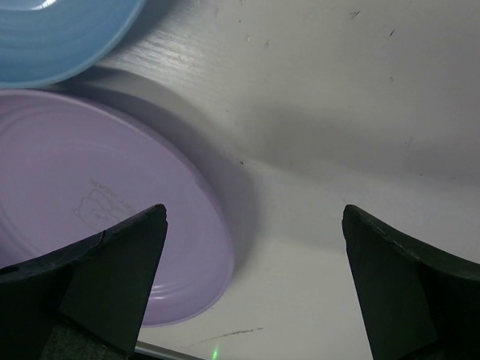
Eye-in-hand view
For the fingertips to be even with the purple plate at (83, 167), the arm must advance 5.0 centimeters.
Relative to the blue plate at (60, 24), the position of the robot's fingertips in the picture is lower.
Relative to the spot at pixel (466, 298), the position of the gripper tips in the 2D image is higher.
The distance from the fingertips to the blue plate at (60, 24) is 12.9 centimeters.
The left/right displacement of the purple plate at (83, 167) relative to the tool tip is 11.2 centimeters left.
